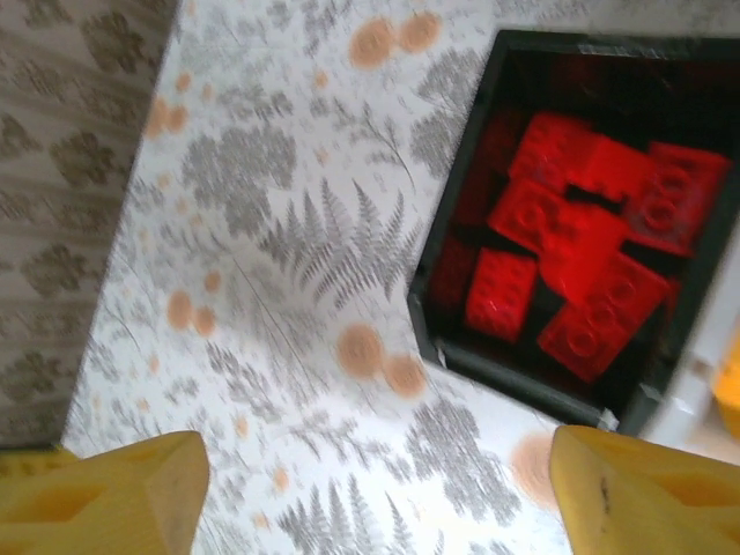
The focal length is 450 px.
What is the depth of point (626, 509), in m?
0.068
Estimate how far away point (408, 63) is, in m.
0.333
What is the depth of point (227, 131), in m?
0.433
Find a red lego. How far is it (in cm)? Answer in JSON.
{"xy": [502, 289], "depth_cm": 26.4}
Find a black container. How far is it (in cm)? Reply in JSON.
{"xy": [645, 89], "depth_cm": 20.7}
